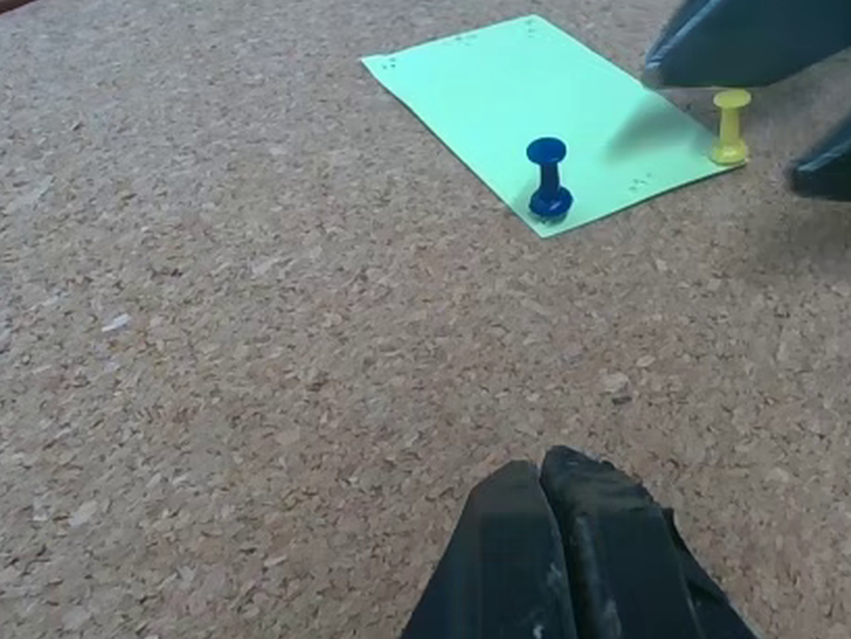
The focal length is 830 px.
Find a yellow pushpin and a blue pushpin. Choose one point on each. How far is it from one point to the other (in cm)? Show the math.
Yellow pushpin: at (729, 123), depth ≈ 15.7 cm
Blue pushpin: at (546, 177), depth ≈ 14.3 cm
Offset across the image ≈ 3.9 cm
Depth offset = 15.7 − 14.3 = 1.4 cm
Straight-line distance = √(offset across the image² + depth offset²) = √(3.9² + 1.4²) = 4.1 cm
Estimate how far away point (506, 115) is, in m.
0.17
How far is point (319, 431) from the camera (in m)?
0.12
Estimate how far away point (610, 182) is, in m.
0.16
